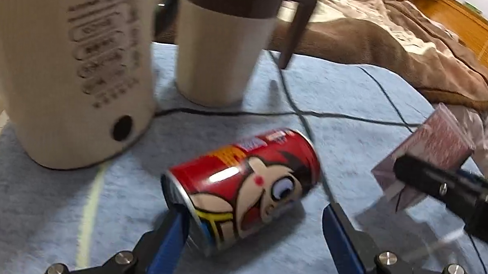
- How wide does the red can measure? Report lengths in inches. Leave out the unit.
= 1.8
